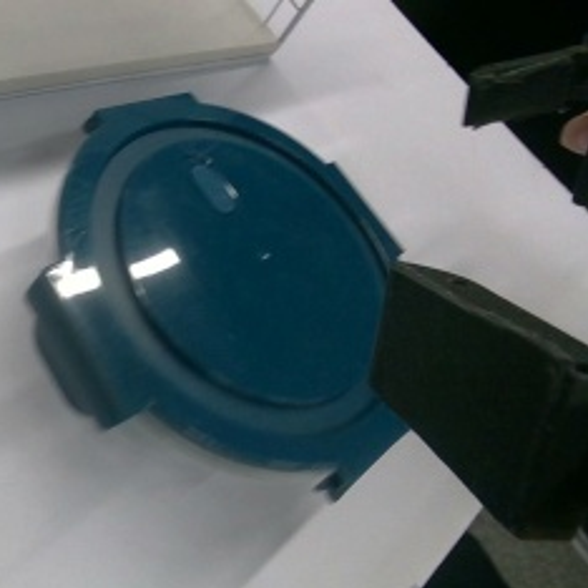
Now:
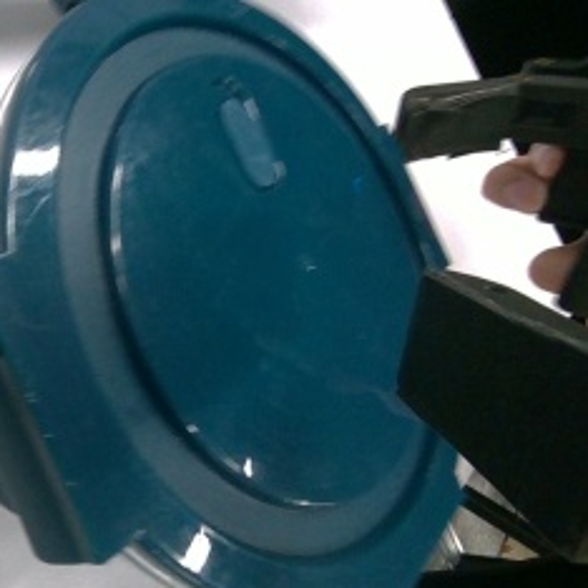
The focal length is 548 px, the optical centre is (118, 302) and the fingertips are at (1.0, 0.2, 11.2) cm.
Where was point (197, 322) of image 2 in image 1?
[188, 298]
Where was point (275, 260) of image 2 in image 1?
[236, 255]
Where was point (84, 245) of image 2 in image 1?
[108, 256]
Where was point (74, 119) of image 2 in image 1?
[96, 192]
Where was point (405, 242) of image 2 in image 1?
[356, 236]
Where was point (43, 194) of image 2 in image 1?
[82, 230]
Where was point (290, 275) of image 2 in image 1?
[249, 263]
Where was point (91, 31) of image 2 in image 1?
[103, 143]
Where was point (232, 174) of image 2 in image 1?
[202, 208]
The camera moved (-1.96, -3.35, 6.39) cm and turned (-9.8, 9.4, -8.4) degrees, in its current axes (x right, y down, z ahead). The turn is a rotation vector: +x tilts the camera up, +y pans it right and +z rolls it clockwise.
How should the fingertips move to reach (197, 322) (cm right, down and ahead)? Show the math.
In image 1: (188, 298)
Lens distortion: small
With the camera's turn undone = (188, 298) rotated by (9.8, -9.4, 8.4) degrees = (105, 208)
Parallax in y = 208 - 322 = -114 px
Pixels from centre = 208 - 302 = -94 px
Depth = (focal length · move down - pixels from centre · move ahead) / parallax = (548 · (-3.35) - (-94) · 6.39) / (-114) = (-1835.8 - (-600.66)) / (-114) = -1235.14 / (-114) = 10.8 cm
Right of the camera = (x - centre x) · depth / focal length = (197 - 118) · 10.8 / 548 = 1.6 cm
Down from the camera = (y - centre y) · depth / focal length = (322 - 302) · 10.8 / 548 = 0.4 cm
Offset = (right, down, depth) - fingertips = (1.6, 0.4, 10.8) - (1.0, 0.2, 11.2) = (0.6, 0.2, -0.4) cm
Between the fingers? yes
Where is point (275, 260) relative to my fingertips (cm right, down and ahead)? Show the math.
In image 1: (236, 255)
Lens distortion: small
With the camera's turn undone = (236, 255) rotated by (9.8, -9.4, 8.4) degrees = (159, 172)
Parallax in x = 159 - 275 = -116 px
Pixels from centre = 159 - 118 = 41 px
Depth = (focal length · move right - pixels from centre · move ahead) / parallax = (548 · (-1.96) - 41 · 6.39) / (-116) = (-1074.08 - 261.99) / (-116) = -1336.07 / (-116) = 11.5 cm
Right of the camera = (x - centre x) · depth / focal length = (275 - 118) · 11.5 / 548 = 3.3 cm
Down from the camera = (y - centre y) · depth / focal length = (260 - 302) · 11.5 / 548 = -0.9 cm
Offset = (right, down, depth) - fingertips = (3.3, -0.9, 11.5) - (1.0, 0.2, 11.2) = (2.3, -1.1, 0.3) cm
Between the fingers? maybe
